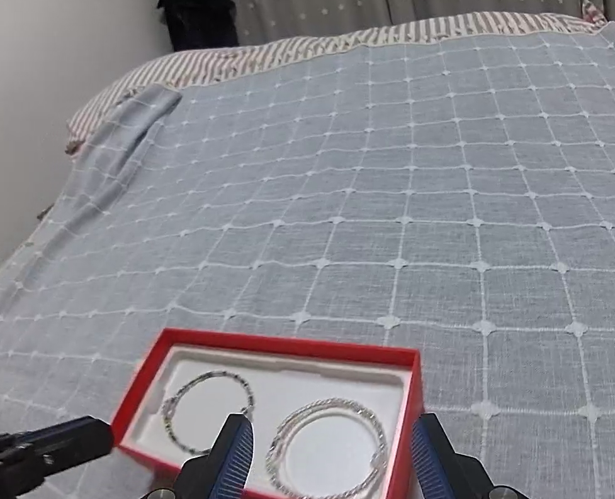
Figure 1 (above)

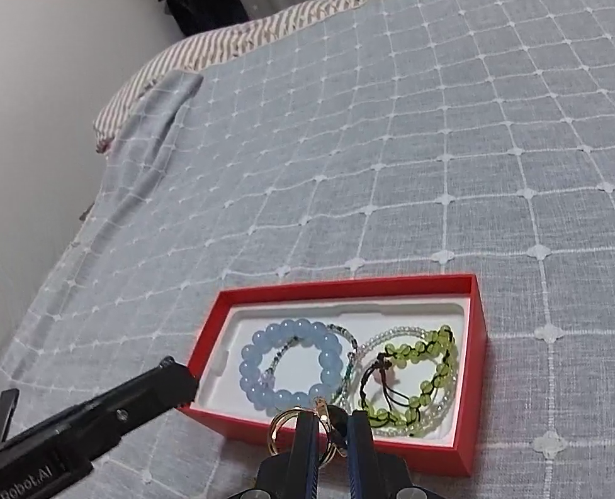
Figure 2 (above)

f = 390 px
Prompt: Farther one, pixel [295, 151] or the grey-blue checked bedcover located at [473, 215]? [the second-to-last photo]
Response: Pixel [295, 151].

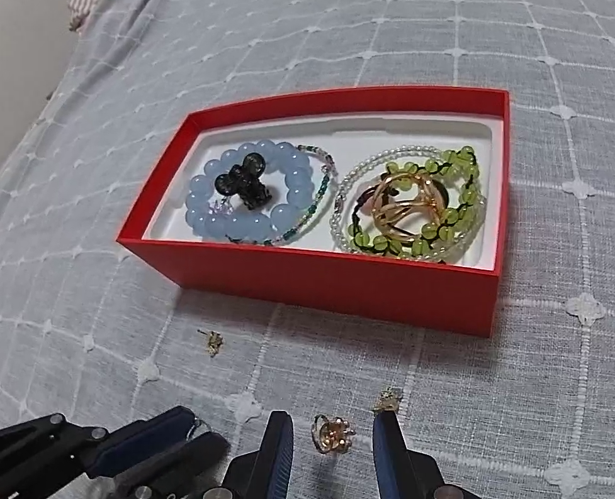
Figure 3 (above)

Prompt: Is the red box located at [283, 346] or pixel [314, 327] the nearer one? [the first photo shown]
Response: The red box located at [283, 346].

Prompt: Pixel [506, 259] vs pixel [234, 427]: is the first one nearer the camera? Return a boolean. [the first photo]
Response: False

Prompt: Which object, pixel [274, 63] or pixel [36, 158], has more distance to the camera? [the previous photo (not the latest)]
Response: Pixel [36, 158].

